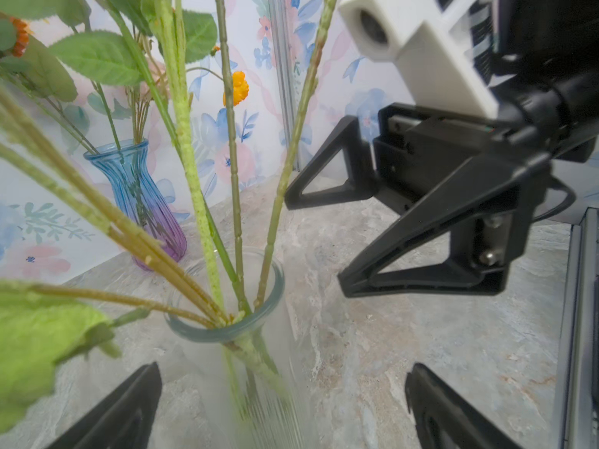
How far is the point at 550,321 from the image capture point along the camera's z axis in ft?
1.08

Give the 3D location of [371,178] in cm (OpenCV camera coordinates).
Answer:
(6.0, -3.6, 22.2)

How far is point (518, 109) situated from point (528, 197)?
74 mm

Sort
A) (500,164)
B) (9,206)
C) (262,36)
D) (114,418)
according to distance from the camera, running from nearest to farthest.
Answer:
(114,418) < (500,164) < (9,206) < (262,36)

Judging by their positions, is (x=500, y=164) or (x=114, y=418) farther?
(x=500, y=164)

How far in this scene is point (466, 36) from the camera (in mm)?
143

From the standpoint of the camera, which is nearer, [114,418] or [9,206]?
[114,418]

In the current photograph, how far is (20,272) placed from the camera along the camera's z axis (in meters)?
0.46

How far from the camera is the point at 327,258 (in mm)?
472

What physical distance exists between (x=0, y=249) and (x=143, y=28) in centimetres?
55.5

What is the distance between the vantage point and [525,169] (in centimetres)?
10.2

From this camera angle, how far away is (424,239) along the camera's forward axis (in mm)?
118

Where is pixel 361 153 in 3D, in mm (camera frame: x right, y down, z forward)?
(48, -52, 209)

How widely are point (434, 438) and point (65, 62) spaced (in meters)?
0.25

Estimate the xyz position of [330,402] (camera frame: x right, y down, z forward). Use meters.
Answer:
(0.032, 0.178, 0.272)

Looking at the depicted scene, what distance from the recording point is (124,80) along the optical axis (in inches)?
6.11

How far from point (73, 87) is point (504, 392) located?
72.7cm

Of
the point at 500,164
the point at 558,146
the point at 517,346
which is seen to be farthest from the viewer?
the point at 517,346

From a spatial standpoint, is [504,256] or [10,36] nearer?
[504,256]

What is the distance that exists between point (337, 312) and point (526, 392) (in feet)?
0.67

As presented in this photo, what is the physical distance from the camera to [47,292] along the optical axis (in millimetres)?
71

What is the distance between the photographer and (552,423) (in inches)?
9.67

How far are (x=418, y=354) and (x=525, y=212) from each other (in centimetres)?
25.1
